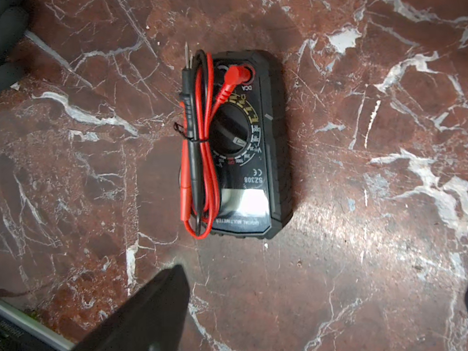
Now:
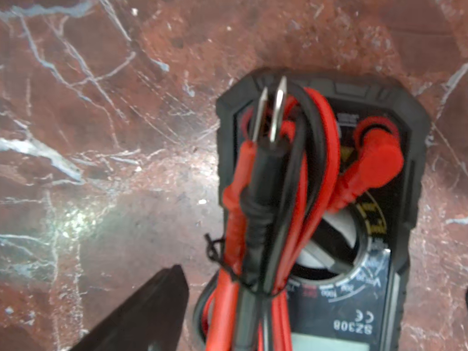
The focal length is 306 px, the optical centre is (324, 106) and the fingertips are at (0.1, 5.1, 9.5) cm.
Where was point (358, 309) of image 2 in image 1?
[254, 168]
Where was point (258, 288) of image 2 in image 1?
[194, 140]
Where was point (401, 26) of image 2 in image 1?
[272, 28]
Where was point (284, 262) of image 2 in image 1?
[201, 124]
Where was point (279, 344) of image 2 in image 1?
[207, 169]
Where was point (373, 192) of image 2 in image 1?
[248, 100]
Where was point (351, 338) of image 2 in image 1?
[253, 187]
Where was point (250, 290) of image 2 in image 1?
[191, 141]
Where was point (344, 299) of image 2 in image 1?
[246, 163]
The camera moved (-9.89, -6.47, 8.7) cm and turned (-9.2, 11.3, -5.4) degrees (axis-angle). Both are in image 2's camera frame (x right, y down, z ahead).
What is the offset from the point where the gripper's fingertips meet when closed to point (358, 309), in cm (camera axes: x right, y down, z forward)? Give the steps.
In image 1: (254, 168)
Lens distortion: small
With the camera's turn undone = (254, 168) rotated by (9.2, -11.3, 5.4) degrees = (185, 110)
Parallax in y = 110 − 309 = -199 px
Pixels from centre = 110 − 106 = 4 px
Depth = (focal length × move down − pixels from centre × move ahead) ÷ parallax = (306 × (-6.47) − 4 × 8.7) ÷ (-199) = (-1979.82 − 34.8) ÷ (-199) = -2014.62 ÷ (-199) = 10.1 cm
Right of the camera ≈ 1.1 cm
Down from the camera ≈ 6.2 cm
From the fingertips = (right, down, depth) − fingertips = (1.1, 6.2, 10.1) − (0.1, 5.1, 9.5) = (1.0, 1.1, 0.6) cm
If I closed now, would that point be between the fingertips? maybe
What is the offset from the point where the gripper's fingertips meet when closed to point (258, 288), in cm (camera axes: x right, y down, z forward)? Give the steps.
In image 1: (194, 140)
Lens distortion: small
With the camera's turn undone = (194, 140) rotated by (9.2, -11.3, 5.4) degrees = (115, 75)
Parallax in y = 75 − 288 = -213 px
Pixels from centre = 75 − 106 = -31 px
Depth = (focal length × move down − pixels from centre × move ahead) ÷ parallax = (306 × (-6.47) − (-31) × 8.7) ÷ (-213) = (-1979.82 − (-269.7)) ÷ (-213) = -1710.12 ÷ (-213) = 8.0 cm
Right of the camera ≈ -1.7 cm
Down from the camera ≈ 4.5 cm
From the fingertips = (right, down, depth) − fingertips = (-1.7, 4.5, 8.0) − (0.1, 5.1, 9.5) = (-1.8, -0.6, -1.5) cm
If I closed now, would that point be between the fingertips? maybe
